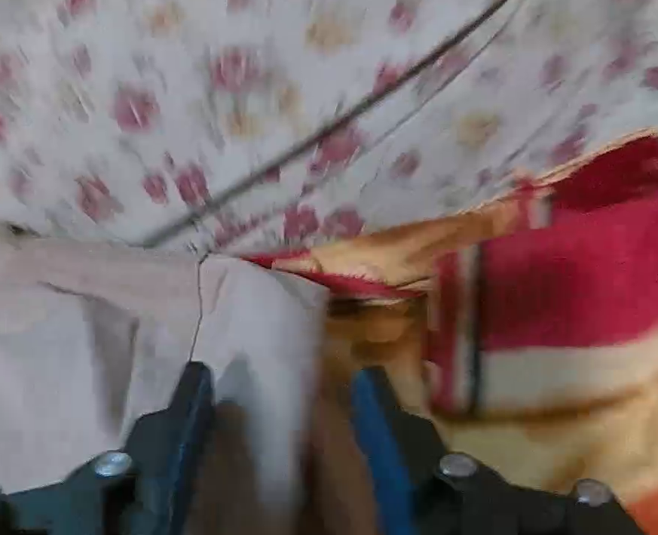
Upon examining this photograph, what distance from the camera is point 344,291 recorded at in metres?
0.241

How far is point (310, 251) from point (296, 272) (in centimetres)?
1.8

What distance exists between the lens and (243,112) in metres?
0.249

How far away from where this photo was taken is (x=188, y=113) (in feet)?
0.821

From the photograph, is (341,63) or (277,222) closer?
(341,63)

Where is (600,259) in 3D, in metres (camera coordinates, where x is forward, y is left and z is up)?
(0.189, -0.127, 0.003)

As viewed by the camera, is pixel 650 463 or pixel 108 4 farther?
pixel 108 4

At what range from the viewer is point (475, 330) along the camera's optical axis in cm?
19.8

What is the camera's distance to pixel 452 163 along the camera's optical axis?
0.856ft

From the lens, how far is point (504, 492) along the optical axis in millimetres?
72

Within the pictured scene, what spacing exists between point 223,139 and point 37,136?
135mm

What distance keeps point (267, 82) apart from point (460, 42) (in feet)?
0.369

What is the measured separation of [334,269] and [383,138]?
0.260ft

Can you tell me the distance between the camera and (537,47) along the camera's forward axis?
23.1 centimetres

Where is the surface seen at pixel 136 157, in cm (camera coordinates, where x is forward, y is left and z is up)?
(25.7, 11.6, 6.7)

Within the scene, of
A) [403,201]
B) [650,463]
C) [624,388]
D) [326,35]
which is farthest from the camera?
[403,201]

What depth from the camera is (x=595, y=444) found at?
153 mm

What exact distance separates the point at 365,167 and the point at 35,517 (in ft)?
0.775

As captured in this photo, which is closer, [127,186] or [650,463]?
[650,463]

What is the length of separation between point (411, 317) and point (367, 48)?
0.147 meters

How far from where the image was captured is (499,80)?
0.239 metres

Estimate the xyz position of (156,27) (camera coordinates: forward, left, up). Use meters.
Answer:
(0.245, 0.104, 0.150)

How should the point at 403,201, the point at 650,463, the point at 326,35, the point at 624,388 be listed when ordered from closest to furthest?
the point at 650,463 < the point at 624,388 < the point at 326,35 < the point at 403,201
